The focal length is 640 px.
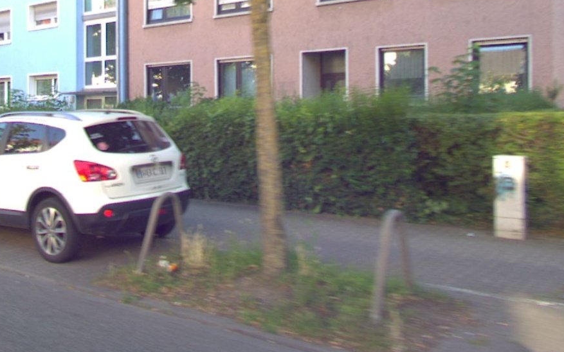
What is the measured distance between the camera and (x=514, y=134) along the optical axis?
8654mm

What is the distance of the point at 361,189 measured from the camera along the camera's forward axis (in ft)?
30.8

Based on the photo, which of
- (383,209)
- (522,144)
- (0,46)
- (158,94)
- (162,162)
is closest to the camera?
(162,162)

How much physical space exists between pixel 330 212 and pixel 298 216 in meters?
0.48

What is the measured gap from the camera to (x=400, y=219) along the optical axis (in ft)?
30.7

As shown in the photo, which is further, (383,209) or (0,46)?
(0,46)

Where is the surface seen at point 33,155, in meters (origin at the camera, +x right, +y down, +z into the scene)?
(-2.70, -0.20, 6.70)

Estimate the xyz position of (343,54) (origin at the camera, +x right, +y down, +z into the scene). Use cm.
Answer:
(168, -335, 1856)

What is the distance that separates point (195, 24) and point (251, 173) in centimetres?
1081

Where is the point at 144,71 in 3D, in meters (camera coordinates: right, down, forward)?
(-4.63, -3.42, 21.13)

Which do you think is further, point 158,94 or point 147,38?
point 158,94

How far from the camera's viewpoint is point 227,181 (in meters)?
10.7

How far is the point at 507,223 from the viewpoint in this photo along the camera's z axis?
895cm

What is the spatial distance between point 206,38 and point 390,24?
582 cm

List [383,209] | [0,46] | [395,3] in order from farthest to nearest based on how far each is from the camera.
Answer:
[0,46] > [395,3] > [383,209]

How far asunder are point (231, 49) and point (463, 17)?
6.60 m

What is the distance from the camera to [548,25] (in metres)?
15.1

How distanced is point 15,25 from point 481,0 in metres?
17.7

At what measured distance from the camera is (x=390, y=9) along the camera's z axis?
659 inches

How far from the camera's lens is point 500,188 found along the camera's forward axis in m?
9.59

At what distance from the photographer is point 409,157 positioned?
885cm

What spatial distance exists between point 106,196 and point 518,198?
4.83 m

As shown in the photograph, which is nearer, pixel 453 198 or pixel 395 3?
pixel 453 198
